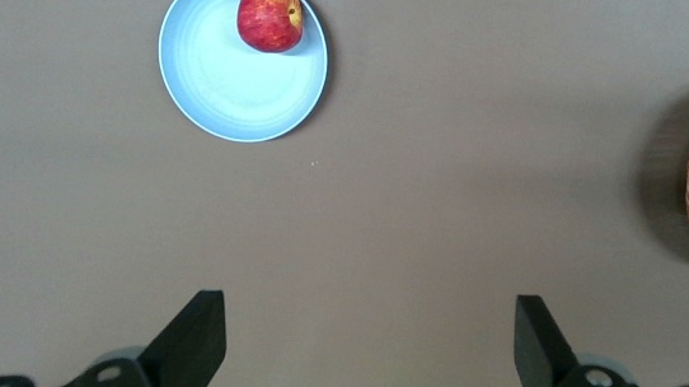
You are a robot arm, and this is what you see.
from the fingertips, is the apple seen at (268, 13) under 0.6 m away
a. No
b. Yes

b. Yes

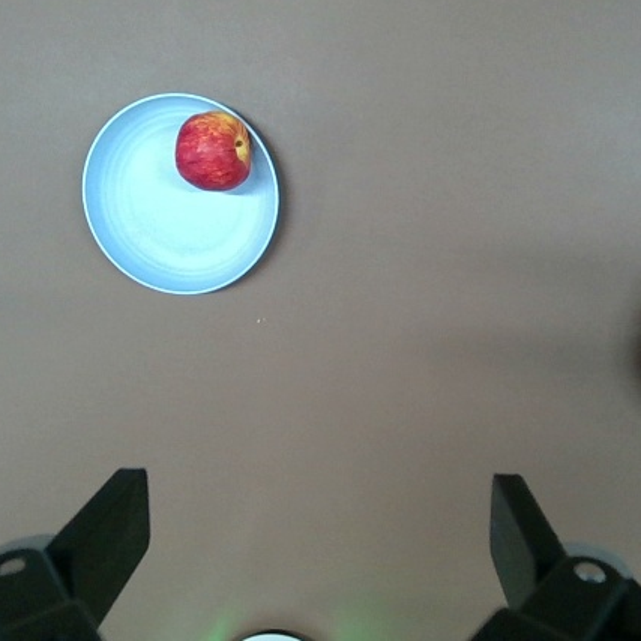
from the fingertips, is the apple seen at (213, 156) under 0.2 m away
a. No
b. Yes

a. No

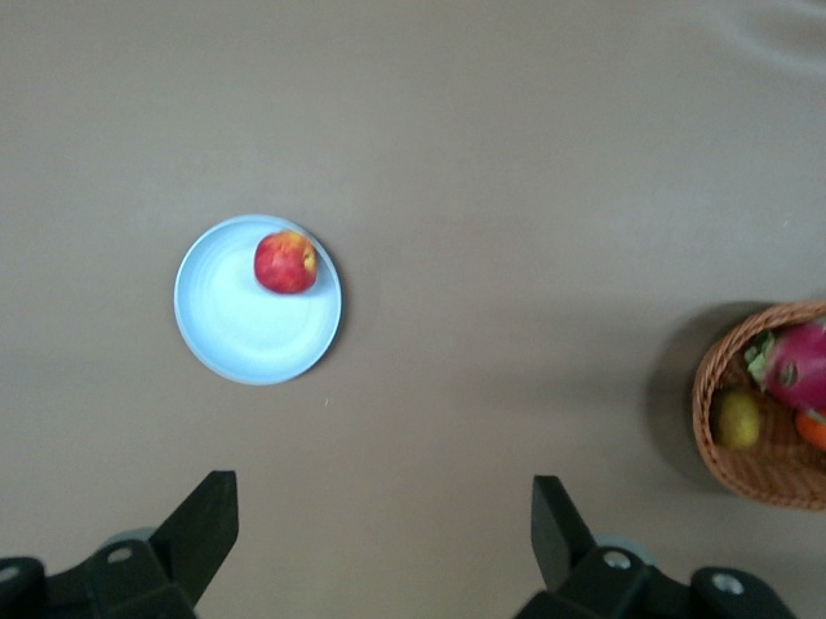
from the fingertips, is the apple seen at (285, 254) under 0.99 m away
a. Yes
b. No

a. Yes

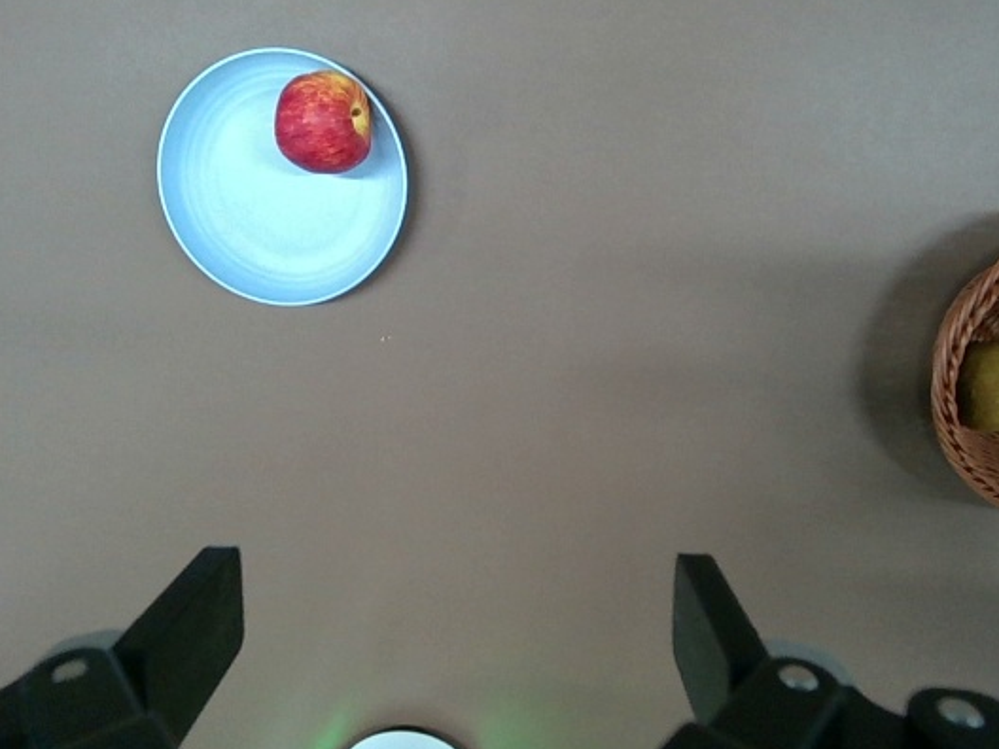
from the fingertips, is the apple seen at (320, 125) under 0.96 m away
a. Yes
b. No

a. Yes

